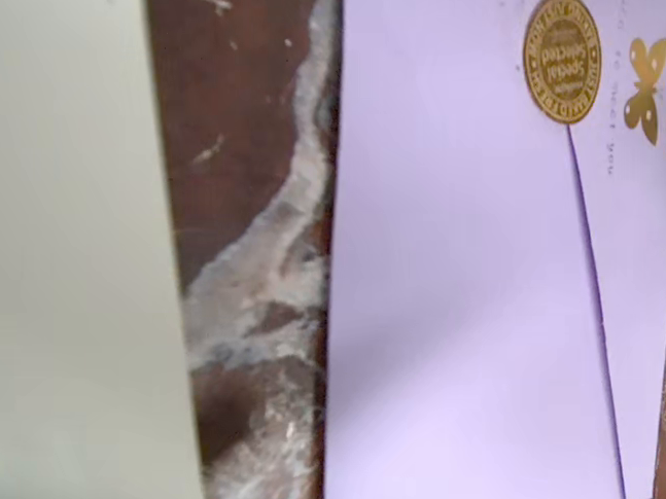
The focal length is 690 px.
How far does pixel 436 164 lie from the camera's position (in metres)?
0.134

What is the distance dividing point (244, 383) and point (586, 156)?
90mm

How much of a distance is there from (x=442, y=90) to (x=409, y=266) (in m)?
0.032

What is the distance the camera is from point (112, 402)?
0.109 meters

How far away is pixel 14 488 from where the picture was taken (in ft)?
0.346

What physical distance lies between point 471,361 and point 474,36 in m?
0.061

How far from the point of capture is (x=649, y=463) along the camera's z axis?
0.185 meters

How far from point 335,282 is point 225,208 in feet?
0.070

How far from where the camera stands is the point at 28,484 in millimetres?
106

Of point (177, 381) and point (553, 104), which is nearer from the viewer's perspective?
point (177, 381)

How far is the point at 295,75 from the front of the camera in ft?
0.394

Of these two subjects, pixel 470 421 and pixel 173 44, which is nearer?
pixel 173 44

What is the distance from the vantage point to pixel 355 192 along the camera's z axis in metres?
0.126

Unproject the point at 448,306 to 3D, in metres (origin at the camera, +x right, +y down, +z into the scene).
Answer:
(0.023, 0.011, 0.139)

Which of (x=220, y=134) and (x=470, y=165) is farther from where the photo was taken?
(x=470, y=165)

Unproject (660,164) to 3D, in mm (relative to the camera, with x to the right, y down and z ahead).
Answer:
(87, -23, 173)

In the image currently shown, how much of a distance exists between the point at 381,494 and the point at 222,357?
0.041 m

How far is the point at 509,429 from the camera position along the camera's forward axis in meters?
0.152

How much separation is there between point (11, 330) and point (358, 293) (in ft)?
0.161

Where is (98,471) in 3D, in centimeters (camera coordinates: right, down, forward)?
(-2.9, 2.9, 10.8)

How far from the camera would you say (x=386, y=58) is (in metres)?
0.126
